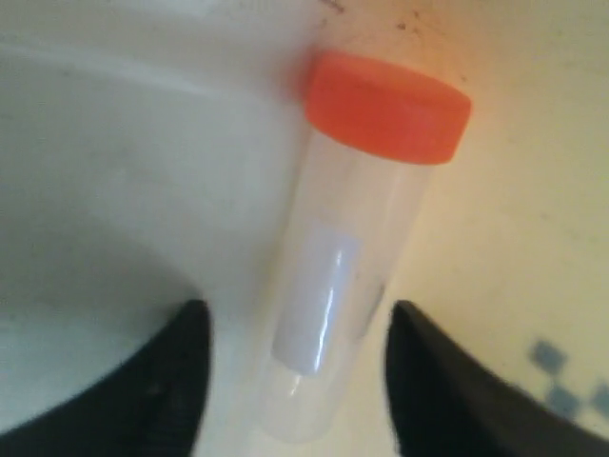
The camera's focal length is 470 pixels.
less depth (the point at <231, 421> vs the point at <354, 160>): The point at <354, 160>.
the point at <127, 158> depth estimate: 81 millimetres.
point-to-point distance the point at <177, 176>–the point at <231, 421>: 81 millimetres.
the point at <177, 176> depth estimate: 88 millimetres.
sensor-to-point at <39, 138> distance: 72 millimetres.
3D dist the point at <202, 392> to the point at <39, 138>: 63 millimetres.
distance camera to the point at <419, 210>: 127 millimetres.
